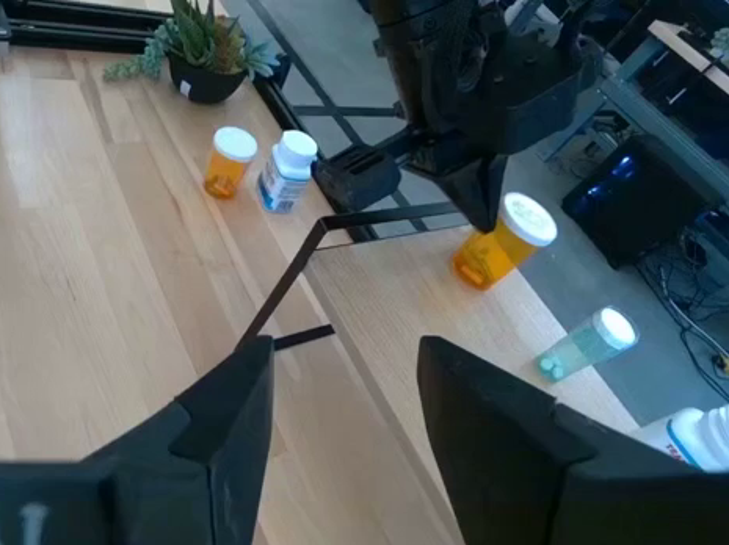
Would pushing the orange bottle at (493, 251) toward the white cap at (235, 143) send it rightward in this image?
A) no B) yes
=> A
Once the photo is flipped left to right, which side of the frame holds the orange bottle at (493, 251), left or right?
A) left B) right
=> A
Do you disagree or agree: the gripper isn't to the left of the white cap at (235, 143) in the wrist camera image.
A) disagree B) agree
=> B
